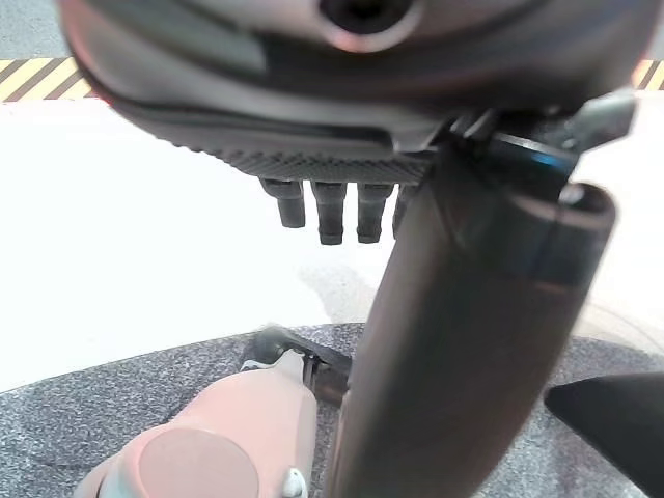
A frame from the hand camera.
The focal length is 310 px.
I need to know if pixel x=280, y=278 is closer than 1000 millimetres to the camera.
yes

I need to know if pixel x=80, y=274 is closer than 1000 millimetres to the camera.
yes

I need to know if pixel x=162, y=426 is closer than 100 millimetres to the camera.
no

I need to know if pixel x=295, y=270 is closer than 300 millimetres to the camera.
no

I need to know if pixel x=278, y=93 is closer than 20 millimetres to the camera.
no

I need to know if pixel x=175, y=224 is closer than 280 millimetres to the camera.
no

